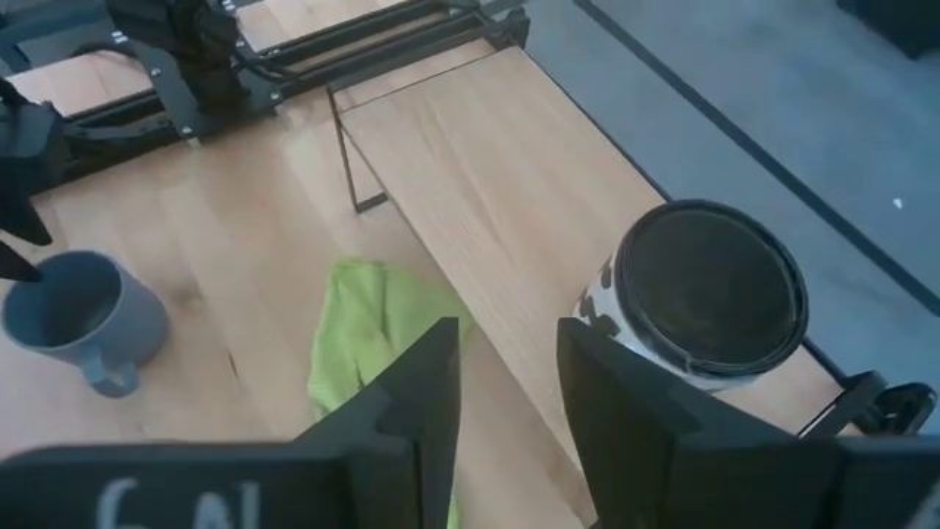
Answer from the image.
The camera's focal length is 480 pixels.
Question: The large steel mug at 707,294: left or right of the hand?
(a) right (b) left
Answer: (a)

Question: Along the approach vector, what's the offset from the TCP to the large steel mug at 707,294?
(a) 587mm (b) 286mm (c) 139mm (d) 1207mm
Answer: (c)

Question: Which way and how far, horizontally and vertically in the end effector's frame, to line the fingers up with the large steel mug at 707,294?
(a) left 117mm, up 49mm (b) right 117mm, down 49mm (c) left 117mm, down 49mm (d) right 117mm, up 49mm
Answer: (b)

